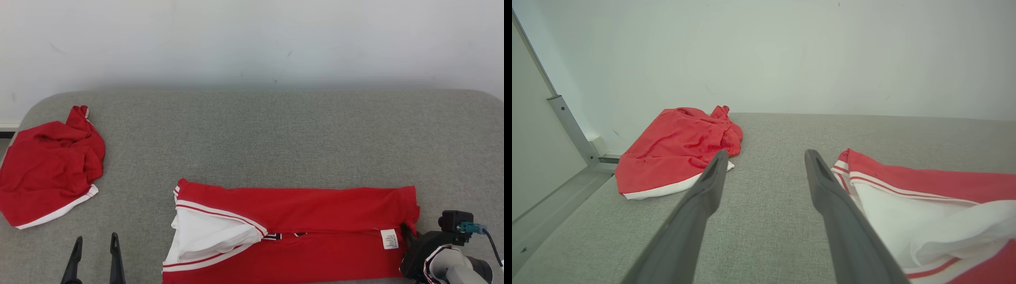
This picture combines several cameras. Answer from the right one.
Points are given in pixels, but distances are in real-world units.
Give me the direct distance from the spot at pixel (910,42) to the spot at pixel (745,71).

18.5 in

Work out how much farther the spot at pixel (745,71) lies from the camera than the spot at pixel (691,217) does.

20.9 in

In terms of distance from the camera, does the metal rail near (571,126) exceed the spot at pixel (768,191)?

yes

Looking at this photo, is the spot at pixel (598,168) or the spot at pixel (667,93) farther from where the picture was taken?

the spot at pixel (598,168)

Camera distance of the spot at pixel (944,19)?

18.3 in

